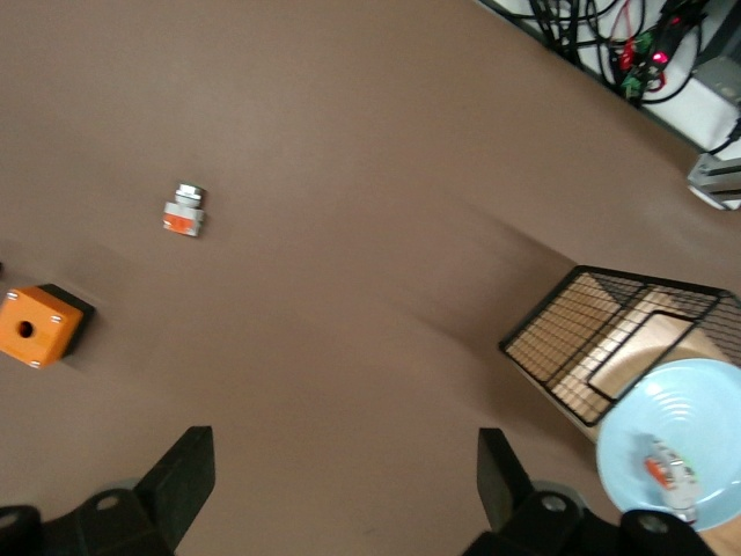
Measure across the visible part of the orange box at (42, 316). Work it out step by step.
Actual size: about 9.9 cm
Edges: (19, 359), (58, 288)
Size in the image = sqrt((58 - 19)^2 + (359 - 288)^2) = 81 px
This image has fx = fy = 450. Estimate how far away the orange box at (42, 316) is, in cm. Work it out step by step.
Depth = focal length * actual size / size in the image = 450 * 9.9 / 81 = 55.0 cm
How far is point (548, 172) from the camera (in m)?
0.590
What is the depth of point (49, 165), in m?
0.576
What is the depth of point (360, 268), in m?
0.600
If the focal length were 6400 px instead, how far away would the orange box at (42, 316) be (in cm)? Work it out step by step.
Depth = focal length * actual size / size in the image = 6400 * 9.9 / 81 = 782.2 cm
